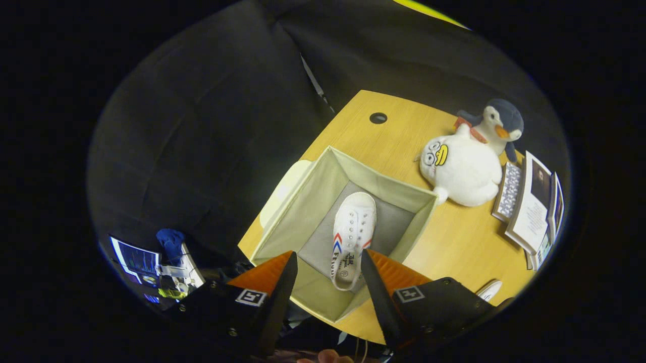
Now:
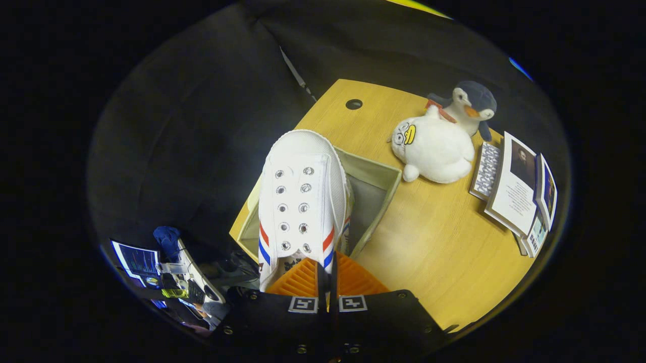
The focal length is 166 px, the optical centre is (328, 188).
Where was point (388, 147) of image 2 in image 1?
[415, 167]
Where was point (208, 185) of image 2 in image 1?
[218, 192]
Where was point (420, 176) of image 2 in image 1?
[447, 199]
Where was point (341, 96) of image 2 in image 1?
[364, 109]
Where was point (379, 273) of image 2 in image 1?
hidden
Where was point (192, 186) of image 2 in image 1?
[201, 192]
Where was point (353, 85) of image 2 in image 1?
[376, 97]
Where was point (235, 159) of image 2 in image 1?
[249, 168]
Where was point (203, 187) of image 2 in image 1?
[212, 194]
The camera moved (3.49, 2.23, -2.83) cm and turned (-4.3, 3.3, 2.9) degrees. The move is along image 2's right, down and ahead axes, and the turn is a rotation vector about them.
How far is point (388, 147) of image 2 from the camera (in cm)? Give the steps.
Same point in image 1: (415, 167)
Lens distortion: too large to triangulate
Depth ~ 41.7 cm
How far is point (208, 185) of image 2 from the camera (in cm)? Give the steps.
Same point in image 1: (218, 192)
Lens distortion: too large to triangulate
Depth ~ 72.8 cm
